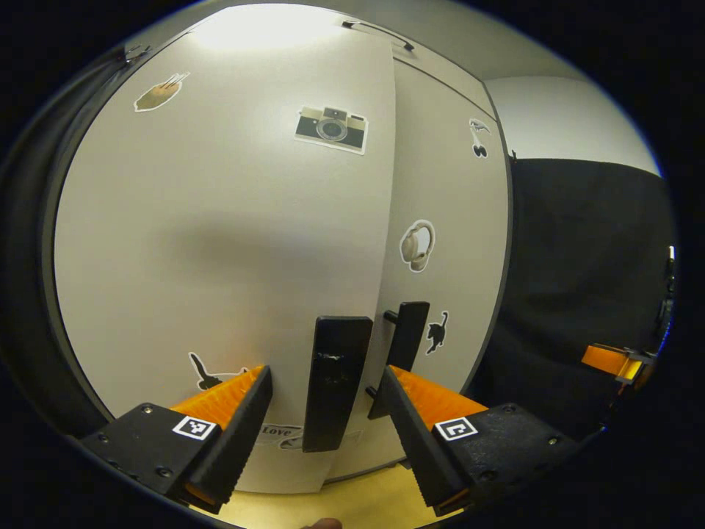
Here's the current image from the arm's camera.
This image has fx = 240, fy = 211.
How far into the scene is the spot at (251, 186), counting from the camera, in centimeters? The spot at (251, 186) sits about 10.9 centimeters away.
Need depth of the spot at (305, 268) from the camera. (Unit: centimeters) Looks like 12.9 centimeters.
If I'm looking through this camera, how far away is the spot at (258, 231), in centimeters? 11.5 centimeters or so.
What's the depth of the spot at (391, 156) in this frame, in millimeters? 141 millimeters, roughly.
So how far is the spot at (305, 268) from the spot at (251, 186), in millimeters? Just about 59 millimeters.
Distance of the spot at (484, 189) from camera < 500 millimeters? Yes
